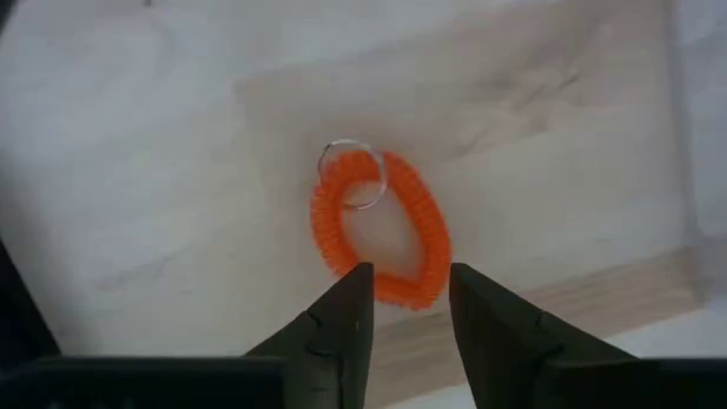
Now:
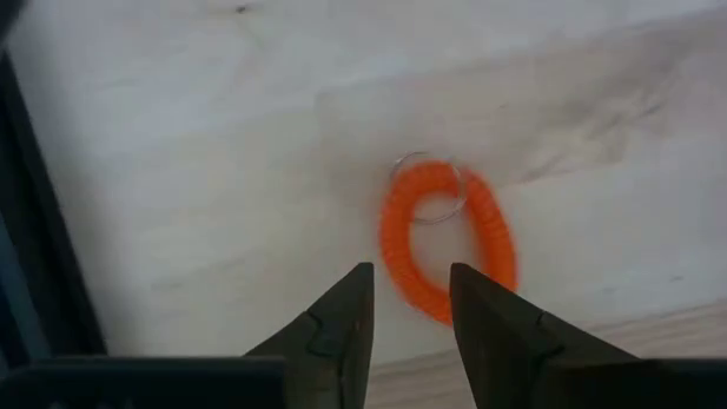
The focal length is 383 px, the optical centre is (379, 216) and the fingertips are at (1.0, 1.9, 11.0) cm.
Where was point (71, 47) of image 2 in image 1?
out of view
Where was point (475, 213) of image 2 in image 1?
[403, 196]
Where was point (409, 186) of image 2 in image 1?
[337, 176]
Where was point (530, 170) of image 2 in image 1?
[455, 147]
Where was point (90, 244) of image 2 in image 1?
[24, 249]
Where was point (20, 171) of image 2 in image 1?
out of view
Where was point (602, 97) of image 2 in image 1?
[520, 70]
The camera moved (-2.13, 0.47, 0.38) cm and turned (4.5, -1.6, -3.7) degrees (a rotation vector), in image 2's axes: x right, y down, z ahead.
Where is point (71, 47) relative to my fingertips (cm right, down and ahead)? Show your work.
Same point in image 1: out of view, so can't triangulate
Depth ~ 12.4 cm
Right of the camera = (x - centre x) * depth / focal length = (71 - 379) * 12.4 / 383 = -10.0 cm
Down from the camera = (y - centre y) * depth / focal length = (47 - 216) * 12.4 / 383 = -5.5 cm
From the fingertips = (right, down, depth) - fingertips = (-10.0, -5.5, 12.4) - (1.0, 1.9, 11.0) = (-11.0, -7.4, 1.4) cm
Between the fingers? no
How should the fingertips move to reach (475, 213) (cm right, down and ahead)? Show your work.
Same point in image 1: (403, 196)
Lens distortion: small
Without the rotation = (403, 196) rotated by (-4.5, 1.6, 3.7) degrees = (414, 228)
Parallax in x = 414 - 475 = -61 px
Pixels from centre = 414 - 379 = 35 px
Depth = (focal length * move right - pixels from centre * move ahead) / parallax = (383 * (-2.13) - 35 * 0.38) / (-61) = (-815.79 - 13.3) / (-61) = -829.09 / (-61) = 13.6 cm
Right of the camera = (x - centre x) * depth / focal length = (475 - 379) * 13.6 / 383 = 3.4 cm
Down from the camera = (y - centre y) * depth / focal length = (213 - 216) * 13.6 / 383 = -0.1 cm
From the fingertips = (right, down, depth) - fingertips = (3.4, -0.1, 13.6) - (1.0, 1.9, 11.0) = (2.4, -2.0, 2.6) cm
Between the fingers? no
